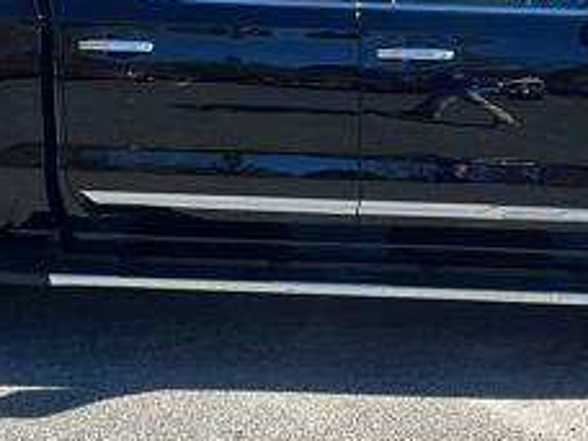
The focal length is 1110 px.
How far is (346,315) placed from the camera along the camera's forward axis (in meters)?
5.05

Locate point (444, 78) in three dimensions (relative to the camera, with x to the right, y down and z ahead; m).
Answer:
(0.56, -0.53, 4.07)

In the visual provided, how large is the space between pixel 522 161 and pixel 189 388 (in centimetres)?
152

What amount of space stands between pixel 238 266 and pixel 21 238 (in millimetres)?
904

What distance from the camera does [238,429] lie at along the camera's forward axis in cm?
386

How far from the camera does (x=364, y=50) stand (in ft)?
13.4

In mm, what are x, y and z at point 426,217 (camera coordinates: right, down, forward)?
(511, -11, 4233)

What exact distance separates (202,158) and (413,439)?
1.33m

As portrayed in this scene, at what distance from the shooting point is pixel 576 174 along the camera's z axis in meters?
4.13

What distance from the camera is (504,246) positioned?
14.1 feet

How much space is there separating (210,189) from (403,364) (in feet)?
3.45

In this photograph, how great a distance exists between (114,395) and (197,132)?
1.03 metres

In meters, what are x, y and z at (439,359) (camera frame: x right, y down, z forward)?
(0.59, 0.57, 4.51)

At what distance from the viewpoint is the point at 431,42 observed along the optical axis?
4.06m

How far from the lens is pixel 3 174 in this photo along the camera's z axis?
172 inches

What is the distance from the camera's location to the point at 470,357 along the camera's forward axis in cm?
454

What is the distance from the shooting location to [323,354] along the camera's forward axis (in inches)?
180

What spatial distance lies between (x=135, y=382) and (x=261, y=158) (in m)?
0.99
